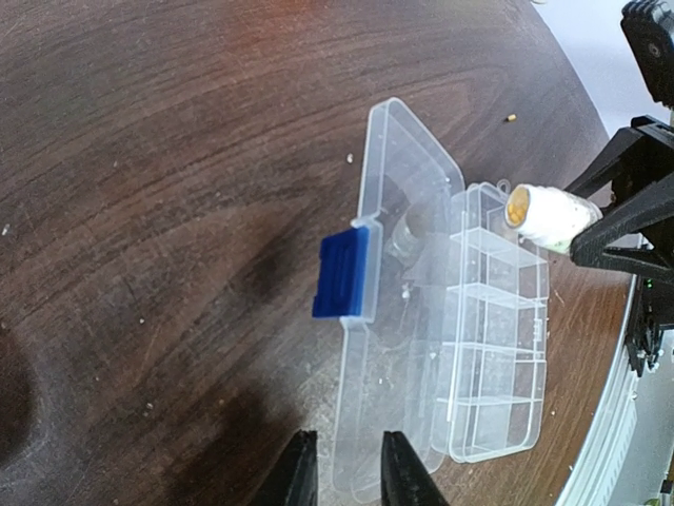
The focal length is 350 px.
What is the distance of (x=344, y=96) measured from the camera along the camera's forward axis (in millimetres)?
147

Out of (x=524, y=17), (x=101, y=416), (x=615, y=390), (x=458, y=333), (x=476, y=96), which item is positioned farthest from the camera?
(x=524, y=17)

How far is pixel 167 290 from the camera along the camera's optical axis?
0.099m

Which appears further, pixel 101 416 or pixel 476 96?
pixel 476 96

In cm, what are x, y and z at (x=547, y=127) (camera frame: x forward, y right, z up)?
(25.9, 17.4, 11.8)

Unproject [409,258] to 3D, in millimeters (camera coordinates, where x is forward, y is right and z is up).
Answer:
(125, 22, 2)

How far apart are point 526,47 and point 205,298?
370mm

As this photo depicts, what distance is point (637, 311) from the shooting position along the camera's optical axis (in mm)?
307

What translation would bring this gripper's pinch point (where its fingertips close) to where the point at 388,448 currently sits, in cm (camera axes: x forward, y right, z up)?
(-1.0, 1.0, 0.5)

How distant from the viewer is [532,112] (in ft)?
0.816

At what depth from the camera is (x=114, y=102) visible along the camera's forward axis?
0.316ft

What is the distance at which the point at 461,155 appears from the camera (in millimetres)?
182

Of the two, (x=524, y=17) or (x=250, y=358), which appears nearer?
(x=250, y=358)

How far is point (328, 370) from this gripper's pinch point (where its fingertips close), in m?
0.033

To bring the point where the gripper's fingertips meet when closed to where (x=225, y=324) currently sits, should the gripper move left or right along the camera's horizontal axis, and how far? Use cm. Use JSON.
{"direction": "left", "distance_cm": 3.9}

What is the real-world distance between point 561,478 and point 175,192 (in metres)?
0.296

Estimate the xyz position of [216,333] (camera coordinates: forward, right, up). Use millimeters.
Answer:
(105, -41, -22)

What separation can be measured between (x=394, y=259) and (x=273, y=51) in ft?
0.337

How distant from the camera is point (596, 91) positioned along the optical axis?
15.50 inches

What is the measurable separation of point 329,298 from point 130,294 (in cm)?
6.0

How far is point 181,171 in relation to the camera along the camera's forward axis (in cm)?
10.7

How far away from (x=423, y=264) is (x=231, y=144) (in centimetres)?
8.4

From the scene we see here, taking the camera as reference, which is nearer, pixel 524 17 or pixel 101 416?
pixel 101 416

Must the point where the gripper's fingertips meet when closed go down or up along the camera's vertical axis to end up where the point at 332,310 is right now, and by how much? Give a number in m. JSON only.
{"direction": "up", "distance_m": 0.041}

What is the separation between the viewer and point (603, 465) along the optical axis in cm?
23.8

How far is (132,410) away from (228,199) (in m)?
0.075

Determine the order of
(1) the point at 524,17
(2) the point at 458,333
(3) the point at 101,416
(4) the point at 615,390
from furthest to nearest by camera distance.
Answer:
1. (1) the point at 524,17
2. (4) the point at 615,390
3. (2) the point at 458,333
4. (3) the point at 101,416
